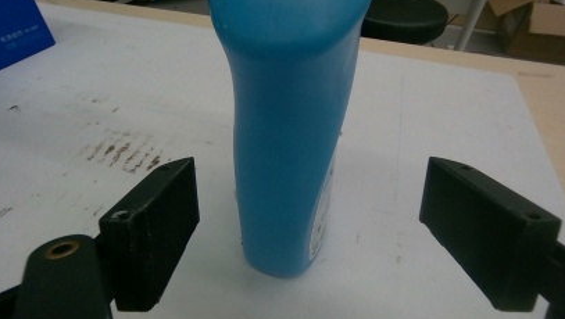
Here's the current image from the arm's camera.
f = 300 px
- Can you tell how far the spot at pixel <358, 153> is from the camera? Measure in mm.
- The distance between the lens and the spot at pixel <358, 153> is 254 mm.
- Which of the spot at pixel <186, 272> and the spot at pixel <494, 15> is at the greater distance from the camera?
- In terms of distance to the camera, between the spot at pixel <186, 272> and the spot at pixel <494, 15> the larger belongs to the spot at pixel <494, 15>.
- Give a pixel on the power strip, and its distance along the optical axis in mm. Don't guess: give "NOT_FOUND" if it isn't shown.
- NOT_FOUND
